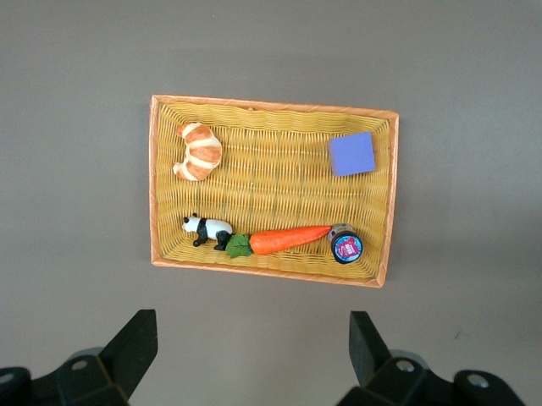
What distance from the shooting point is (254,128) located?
57.4cm

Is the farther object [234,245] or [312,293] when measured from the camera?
[312,293]

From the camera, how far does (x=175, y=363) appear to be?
64.3cm

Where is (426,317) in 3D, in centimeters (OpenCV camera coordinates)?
(28.1, 20.4, 59.9)

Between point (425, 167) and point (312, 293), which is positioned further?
point (312, 293)

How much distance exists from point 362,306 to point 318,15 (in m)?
0.517

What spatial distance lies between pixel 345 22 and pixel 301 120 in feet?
0.605

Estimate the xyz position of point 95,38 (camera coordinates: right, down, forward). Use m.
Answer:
(-0.315, -0.298, 0.575)

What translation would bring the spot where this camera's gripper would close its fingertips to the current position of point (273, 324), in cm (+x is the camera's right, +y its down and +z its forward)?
(1.1, 16.1, 45.5)

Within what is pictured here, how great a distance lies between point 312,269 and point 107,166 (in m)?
0.416

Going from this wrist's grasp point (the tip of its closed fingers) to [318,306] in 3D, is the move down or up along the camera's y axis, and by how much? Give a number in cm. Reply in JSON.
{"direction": "down", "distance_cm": 12.4}

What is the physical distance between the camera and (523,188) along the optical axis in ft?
1.836

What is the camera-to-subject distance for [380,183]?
534mm

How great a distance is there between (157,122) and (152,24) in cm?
18.4

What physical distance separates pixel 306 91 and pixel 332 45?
8.7 centimetres

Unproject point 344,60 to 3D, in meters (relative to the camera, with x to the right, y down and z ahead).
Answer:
(0.119, -0.248, 0.553)

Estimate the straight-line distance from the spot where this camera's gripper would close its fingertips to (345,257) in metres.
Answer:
0.360

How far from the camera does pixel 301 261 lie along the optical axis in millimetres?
575

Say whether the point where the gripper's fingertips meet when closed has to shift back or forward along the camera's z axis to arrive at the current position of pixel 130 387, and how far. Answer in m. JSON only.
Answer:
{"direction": "back", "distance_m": 0.039}

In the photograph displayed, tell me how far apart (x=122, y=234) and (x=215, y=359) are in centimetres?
30.1

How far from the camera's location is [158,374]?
64.8 cm

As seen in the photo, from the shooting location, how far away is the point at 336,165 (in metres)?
0.512

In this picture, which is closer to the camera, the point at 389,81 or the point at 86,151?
the point at 389,81

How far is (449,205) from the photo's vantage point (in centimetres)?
57.1

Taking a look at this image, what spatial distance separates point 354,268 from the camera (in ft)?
1.835
